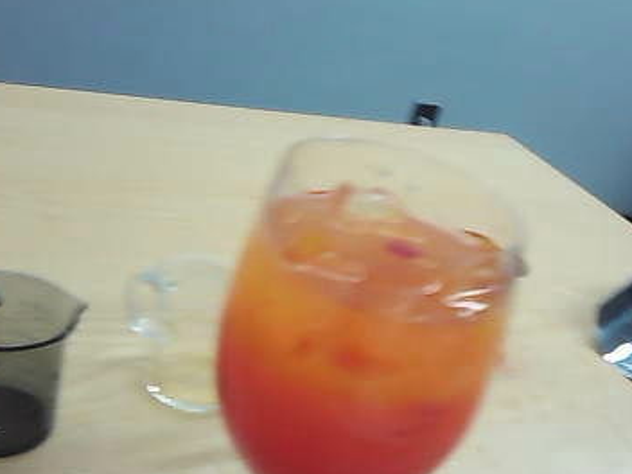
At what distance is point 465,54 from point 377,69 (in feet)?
0.969

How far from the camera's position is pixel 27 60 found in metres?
1.872

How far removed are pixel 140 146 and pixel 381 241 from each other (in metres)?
0.507

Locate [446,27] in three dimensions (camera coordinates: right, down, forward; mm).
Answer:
(368, -588, 2323)

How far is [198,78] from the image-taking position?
2075 millimetres

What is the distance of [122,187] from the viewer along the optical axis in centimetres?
61.8

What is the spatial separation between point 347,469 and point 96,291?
1.053 feet

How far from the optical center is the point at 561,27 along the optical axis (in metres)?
2.508

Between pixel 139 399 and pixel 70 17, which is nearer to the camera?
pixel 139 399

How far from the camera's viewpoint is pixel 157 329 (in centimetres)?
46.9

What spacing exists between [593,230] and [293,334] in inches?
26.74

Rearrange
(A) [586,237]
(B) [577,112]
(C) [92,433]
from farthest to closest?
(B) [577,112]
(A) [586,237]
(C) [92,433]

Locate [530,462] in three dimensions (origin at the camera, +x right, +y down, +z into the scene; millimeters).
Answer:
(121, 127, 445)

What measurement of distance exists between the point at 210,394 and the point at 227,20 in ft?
5.614

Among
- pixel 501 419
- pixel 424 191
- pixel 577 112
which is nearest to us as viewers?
pixel 501 419

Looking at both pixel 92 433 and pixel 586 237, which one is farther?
pixel 586 237

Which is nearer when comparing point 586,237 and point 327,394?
point 327,394

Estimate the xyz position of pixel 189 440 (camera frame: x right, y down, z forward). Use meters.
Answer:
(-0.061, 0.099, 0.397)

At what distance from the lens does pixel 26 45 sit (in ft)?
6.078

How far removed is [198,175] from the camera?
2.206 ft

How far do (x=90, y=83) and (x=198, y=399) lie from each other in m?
1.657

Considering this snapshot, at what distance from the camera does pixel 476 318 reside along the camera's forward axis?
196 mm

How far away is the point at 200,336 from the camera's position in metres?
0.474
